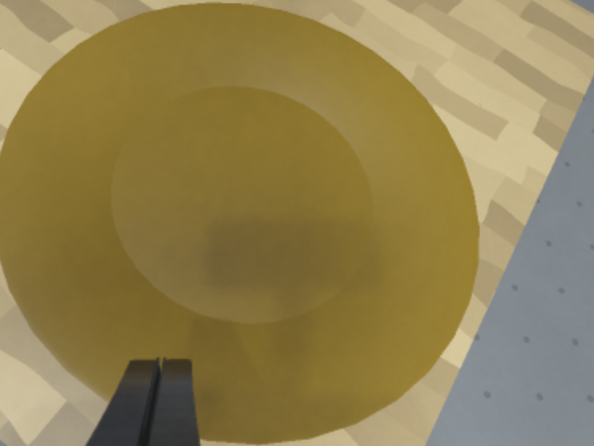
For this image, determine the depth of the spot at pixel <569, 438>. Give it in m.
~0.254m.

The plate @ <237, 218>: less than 0.5m from camera? Yes or no?
Yes.

I'm checking: the spot at pixel <143, 103> further than 0.4m from the camera? Yes or no?
No.

I want to know how far the spot at pixel <461, 100> is from the camera. Give it in m.
~0.328m.

Is it the spot at pixel <312, 265> or the spot at pixel <313, 421> that's closer to the camera?
The spot at pixel <313, 421>.

Along the viewing direction, how far away is the spot at pixel <501, 111>? Give it in m.
~0.332m.

Range to the spot at pixel <509, 43>? Give it in m.
~0.361m.

